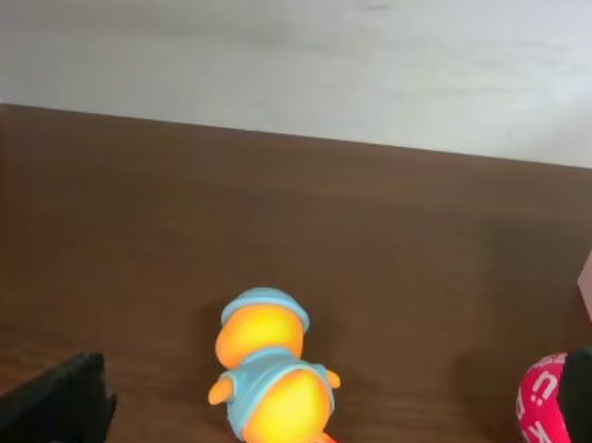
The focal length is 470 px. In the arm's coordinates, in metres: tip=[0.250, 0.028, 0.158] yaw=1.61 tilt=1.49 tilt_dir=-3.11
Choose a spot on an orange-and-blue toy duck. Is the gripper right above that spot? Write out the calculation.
Orange-and-blue toy duck: at (275, 388)
Where the gripper would land: below the image
Offset right in the image ≈ -0.022 m
Offset up in the image ≈ 0.096 m
Image right, in the arm's axes = (cos(yaw), sin(yaw)) = (cos(1.61), sin(1.61)) = (-0.039, 0.999)
Image up, in the arm's axes = (-sin(yaw), cos(yaw)) = (-0.999, -0.039)
Move = offset right × image right + offset up × image up = -0.022 × (-0.039, 0.999) + 0.096 × (-0.999, -0.039) = (-0.095, -0.026) m
New position = tip + move = (0.250, 0.028) + (-0.095, -0.026) = (0.155, 0.002) m
Length of the move = √((-0.095)² + (-0.026)²) = 0.098 m
Lined up (within 0.02 m)? 0.098 ≥ 0.02, so no
